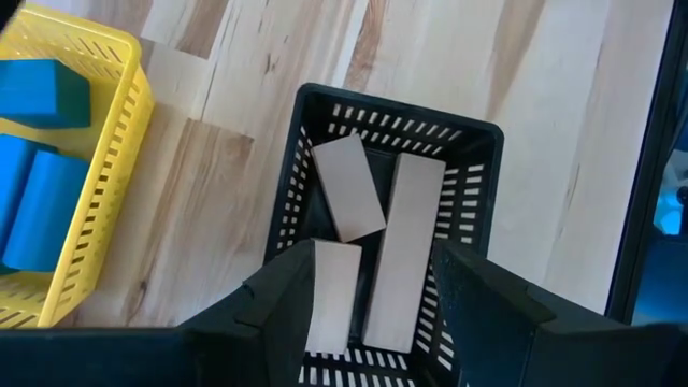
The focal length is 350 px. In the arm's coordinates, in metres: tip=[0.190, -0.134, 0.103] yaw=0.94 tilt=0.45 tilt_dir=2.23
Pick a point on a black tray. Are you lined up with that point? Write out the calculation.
Black tray: at (479, 140)
Spot straight below the gripper: (344, 242)
Offset right in the picture ≈ 0.075 m
Offset up in the picture ≈ 0.057 m
Picture right, in the arm's axes = (cos(yaw), sin(yaw)) = (cos(0.94), sin(0.94)) = (0.590, 0.808)
Picture up, in the arm's axes = (-sin(yaw), cos(yaw)) = (-0.808, 0.590)
Move = offset right × picture right + offset up × picture up = 0.075 × (0.590, 0.808) + 0.057 × (-0.808, 0.590) = (-0.002, 0.094) m
Target = tip + move = (0.190, -0.134) + (-0.002, 0.094) = (0.188, -0.040) m
Length of the move = √((-0.002)² + 0.094²) = 0.094 m
Lined up (within 0.02 m)? 0.094 ≥ 0.02, so no
